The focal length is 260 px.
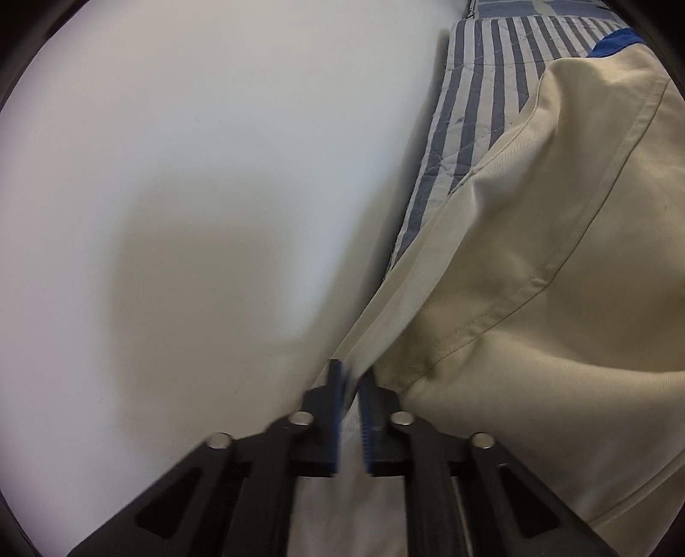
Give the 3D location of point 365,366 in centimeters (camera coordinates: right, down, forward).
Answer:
(0.9, 3.2, 10.8)

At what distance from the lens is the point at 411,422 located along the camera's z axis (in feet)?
0.239

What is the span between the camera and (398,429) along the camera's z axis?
7.0 centimetres

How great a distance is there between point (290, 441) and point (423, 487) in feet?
0.127

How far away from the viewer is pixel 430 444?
0.062 metres

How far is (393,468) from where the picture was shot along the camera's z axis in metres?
0.063

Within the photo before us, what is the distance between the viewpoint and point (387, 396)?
9.2 cm

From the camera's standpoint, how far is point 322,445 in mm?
68

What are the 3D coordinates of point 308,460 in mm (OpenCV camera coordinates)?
(-10, 47, 62)

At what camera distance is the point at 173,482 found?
0.140 feet

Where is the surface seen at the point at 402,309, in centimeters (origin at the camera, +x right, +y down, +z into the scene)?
(2.3, 0.7, 10.4)

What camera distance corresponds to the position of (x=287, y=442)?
65 mm

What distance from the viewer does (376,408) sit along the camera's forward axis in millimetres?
85
